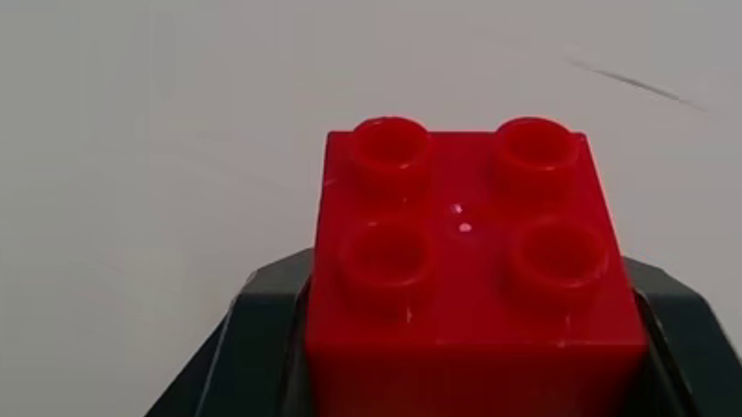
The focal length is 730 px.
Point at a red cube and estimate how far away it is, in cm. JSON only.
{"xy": [476, 330], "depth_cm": 6.8}
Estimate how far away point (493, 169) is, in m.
0.081
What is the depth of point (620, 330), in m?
0.068
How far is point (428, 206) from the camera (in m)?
0.079
